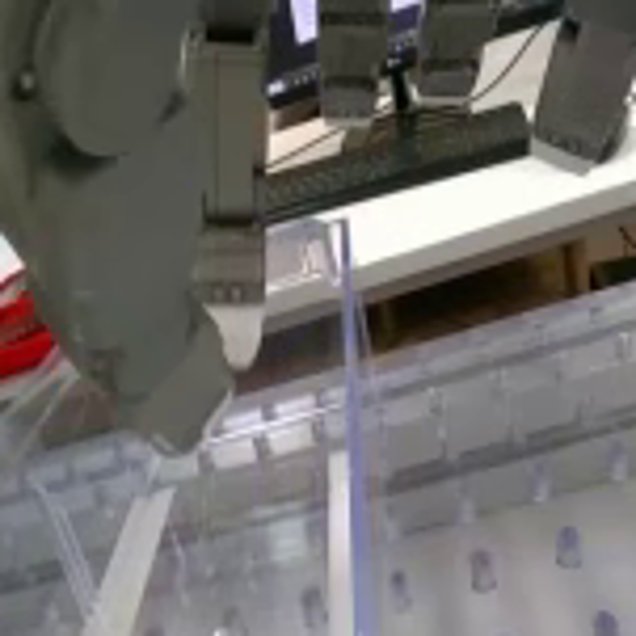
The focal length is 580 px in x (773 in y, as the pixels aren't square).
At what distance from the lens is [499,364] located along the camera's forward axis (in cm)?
24.6

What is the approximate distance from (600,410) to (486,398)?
0.136ft

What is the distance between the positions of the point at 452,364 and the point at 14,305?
585 mm

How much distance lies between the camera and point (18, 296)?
721mm

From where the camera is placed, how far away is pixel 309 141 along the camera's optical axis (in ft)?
3.335

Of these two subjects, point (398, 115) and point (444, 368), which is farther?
point (398, 115)

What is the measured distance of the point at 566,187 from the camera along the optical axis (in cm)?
54.5

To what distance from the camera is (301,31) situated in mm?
850

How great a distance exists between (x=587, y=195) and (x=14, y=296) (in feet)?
2.177

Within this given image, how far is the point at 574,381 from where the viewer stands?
0.732 feet

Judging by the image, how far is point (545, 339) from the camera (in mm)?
249

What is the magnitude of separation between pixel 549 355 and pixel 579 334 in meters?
0.017

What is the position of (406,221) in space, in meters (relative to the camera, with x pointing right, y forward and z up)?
(0.092, 0.597, 0.076)

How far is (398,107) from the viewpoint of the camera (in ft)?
3.055

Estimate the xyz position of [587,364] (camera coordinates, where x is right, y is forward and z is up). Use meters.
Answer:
(0.108, 0.229, -0.014)
